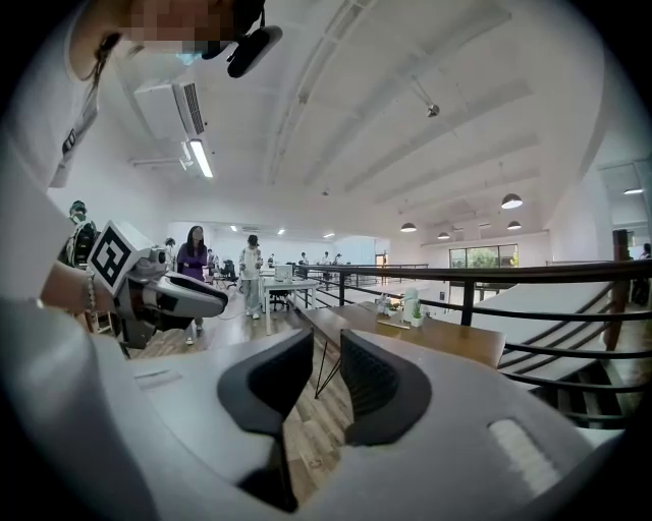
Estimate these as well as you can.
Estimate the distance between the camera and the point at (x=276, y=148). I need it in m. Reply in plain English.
Along the camera's viewing axis, the point at (x=276, y=148) is 2.64 metres out.
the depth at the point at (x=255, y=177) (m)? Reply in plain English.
The estimated depth of the point at (x=255, y=177) from the camera is 3.73 metres.
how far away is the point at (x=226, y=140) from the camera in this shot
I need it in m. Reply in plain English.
The distance from the camera to the point at (x=226, y=140) comes out to 2.31 metres.
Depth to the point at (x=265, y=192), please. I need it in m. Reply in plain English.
From the viewpoint of this photo, the point at (x=265, y=192) is 4.06 metres away.
